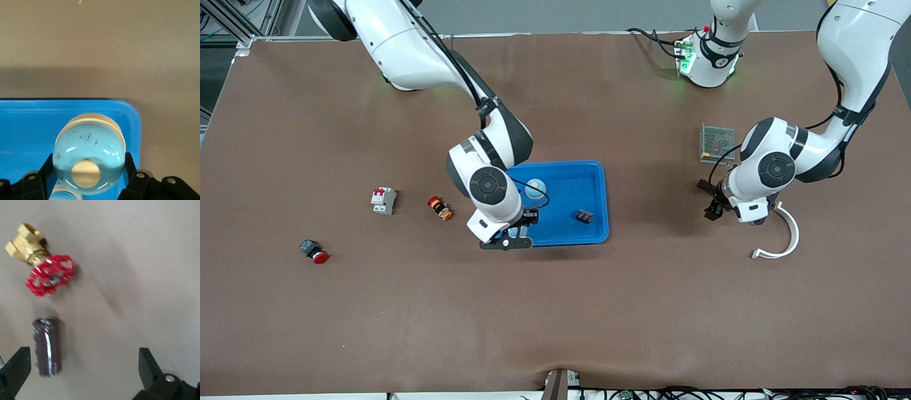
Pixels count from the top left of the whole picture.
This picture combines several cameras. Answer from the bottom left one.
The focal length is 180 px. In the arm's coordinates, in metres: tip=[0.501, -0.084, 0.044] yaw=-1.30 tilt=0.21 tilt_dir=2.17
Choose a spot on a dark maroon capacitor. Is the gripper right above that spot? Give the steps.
Dark maroon capacitor: pixel (48, 347)
Spot straight below the gripper: (95, 335)
Offset right in the image ≈ -0.050 m
Offset up in the image ≈ -0.009 m
Image right, in the arm's axes = (cos(yaw), sin(yaw)) = (cos(-1.30), sin(-1.30)) = (0.267, -0.964)
Image up, in the arm's axes = (-sin(yaw), cos(yaw)) = (0.964, 0.267)
Move = offset right × image right + offset up × image up = -0.050 × (0.267, -0.964) + (-0.009) × (0.964, 0.267) = (-0.022, 0.046) m
Goal = tip + move = (0.501, -0.084) + (-0.022, 0.046) = (0.479, -0.038) m
Length of the move = √((-0.022)² + 0.046²) = 0.051 m
Lined up (within 0.02 m)? 0.051 ≥ 0.02, so no
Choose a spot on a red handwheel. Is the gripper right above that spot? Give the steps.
Red handwheel: pixel (45, 269)
Spot straight below the gripper: (95, 335)
Offset right in the image ≈ -0.035 m
Offset up in the image ≈ 0.078 m
Image right, in the arm's axes = (cos(yaw), sin(yaw)) = (cos(-1.30), sin(-1.30)) = (0.267, -0.964)
Image up, in the arm's axes = (-sin(yaw), cos(yaw)) = (0.964, 0.267)
Move = offset right × image right + offset up × image up = -0.035 × (0.267, -0.964) + 0.078 × (0.964, 0.267) = (0.066, 0.055) m
Goal = tip + move = (0.501, -0.084) + (0.066, 0.055) = (0.567, -0.029) m
Length of the move = √(0.066² + 0.055²) = 0.086 m
Lined up (within 0.02 m)? 0.086 ≥ 0.02, so no
